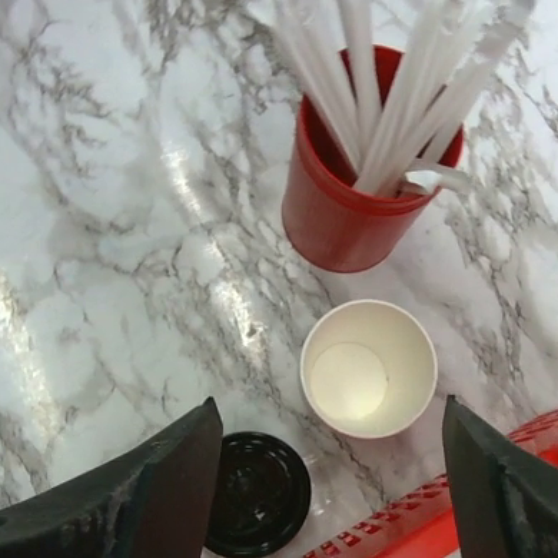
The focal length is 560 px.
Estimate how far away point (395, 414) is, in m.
0.388
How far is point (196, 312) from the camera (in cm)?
45.8
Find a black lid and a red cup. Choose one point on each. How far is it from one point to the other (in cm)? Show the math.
Black lid: at (261, 501), depth ≈ 41.4 cm
Red cup: at (344, 229), depth ≈ 39.0 cm
Gap across the image ≈ 20.5 cm
Depth gap = 41.4 − 39.0 = 2.4 cm
Total distance = √(gap across the image² + depth gap²) = √(20.5² + 2.4²) = 20.6 cm
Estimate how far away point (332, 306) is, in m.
0.479
